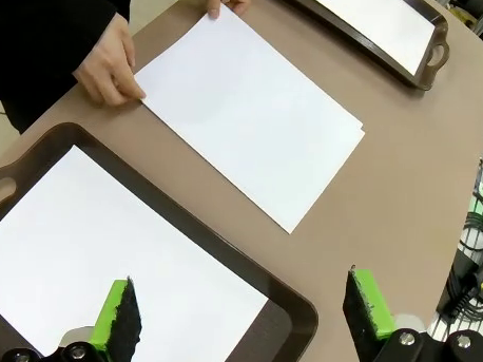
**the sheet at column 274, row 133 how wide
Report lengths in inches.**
around 11.7 in

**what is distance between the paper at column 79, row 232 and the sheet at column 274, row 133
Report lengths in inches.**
around 11.2 in

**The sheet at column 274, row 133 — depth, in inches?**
around 20.4 in

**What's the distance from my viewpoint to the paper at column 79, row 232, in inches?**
around 16.0 in

